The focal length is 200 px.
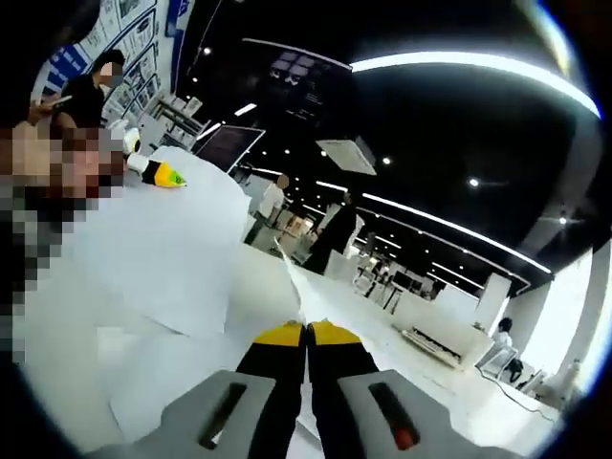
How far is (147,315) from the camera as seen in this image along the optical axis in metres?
0.124

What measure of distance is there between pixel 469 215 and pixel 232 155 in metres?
4.059

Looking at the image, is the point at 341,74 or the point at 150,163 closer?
the point at 150,163

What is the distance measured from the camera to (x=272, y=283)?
43.9 cm

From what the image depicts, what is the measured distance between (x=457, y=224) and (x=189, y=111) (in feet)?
20.371

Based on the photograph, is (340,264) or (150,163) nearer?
(150,163)

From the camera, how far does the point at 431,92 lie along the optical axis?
1.465 metres

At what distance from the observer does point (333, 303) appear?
22.03 inches

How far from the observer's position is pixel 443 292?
78.9 cm

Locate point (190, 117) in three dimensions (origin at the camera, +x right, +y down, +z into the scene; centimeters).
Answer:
(-250.0, -249.0, 330.8)

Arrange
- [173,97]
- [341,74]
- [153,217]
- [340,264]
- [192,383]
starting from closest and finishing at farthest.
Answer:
[192,383]
[153,217]
[341,74]
[340,264]
[173,97]

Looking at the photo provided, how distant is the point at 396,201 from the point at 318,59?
170.46 inches

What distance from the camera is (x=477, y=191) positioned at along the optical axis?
227.8 centimetres

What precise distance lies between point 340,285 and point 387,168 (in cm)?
323.7

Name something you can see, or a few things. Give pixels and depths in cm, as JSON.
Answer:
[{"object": "white worktop", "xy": [402, 368], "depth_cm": 29.6}]

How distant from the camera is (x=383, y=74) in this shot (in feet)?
5.374

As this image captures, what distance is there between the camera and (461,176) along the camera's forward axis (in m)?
2.304

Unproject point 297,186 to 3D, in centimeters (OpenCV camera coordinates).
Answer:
(-23.1, -122.6, 537.2)
